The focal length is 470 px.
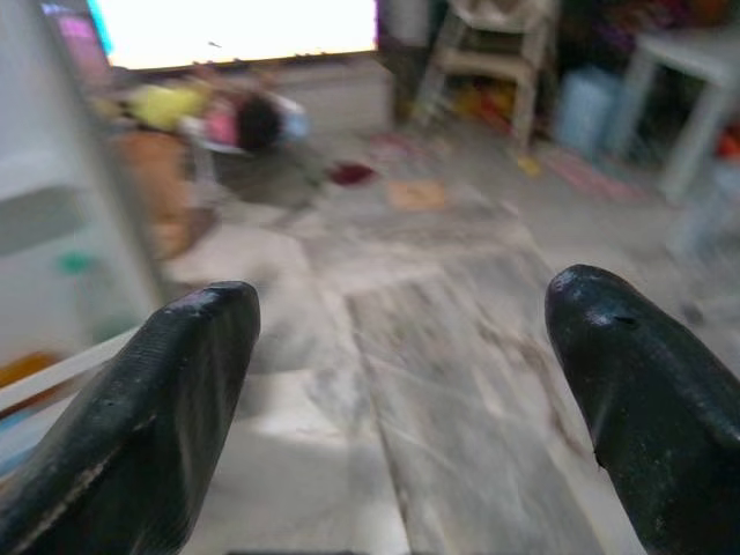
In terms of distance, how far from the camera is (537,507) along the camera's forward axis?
2.846ft

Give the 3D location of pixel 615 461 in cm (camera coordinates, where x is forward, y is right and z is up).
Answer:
(7.4, 3.8, -2.9)

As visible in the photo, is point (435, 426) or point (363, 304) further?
point (363, 304)

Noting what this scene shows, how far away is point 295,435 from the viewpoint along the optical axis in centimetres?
97.8

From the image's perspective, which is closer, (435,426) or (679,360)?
(679,360)

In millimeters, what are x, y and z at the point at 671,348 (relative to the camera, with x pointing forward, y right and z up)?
(68, 43, -10)

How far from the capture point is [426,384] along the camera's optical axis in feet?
3.543

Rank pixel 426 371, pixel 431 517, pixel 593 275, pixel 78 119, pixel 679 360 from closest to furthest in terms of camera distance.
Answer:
pixel 679 360 → pixel 593 275 → pixel 78 119 → pixel 431 517 → pixel 426 371

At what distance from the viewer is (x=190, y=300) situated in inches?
3.37

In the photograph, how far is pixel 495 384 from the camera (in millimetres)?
1080

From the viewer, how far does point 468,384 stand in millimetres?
1080

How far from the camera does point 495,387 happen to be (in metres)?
1.074

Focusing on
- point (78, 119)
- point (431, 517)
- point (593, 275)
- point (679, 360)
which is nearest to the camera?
point (679, 360)

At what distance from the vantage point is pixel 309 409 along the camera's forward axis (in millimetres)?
1027

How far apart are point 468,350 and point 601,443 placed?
43.79 inches

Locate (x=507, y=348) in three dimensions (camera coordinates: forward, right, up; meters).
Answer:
(1.168, 0.329, -0.178)

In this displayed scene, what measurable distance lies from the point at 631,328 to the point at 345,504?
90.4 centimetres

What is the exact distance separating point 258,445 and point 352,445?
0.191 metres

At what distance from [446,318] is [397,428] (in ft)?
1.195

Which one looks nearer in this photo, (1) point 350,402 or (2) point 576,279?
(2) point 576,279

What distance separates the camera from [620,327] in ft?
0.250

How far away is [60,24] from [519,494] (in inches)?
38.89

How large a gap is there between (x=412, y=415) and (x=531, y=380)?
297 millimetres
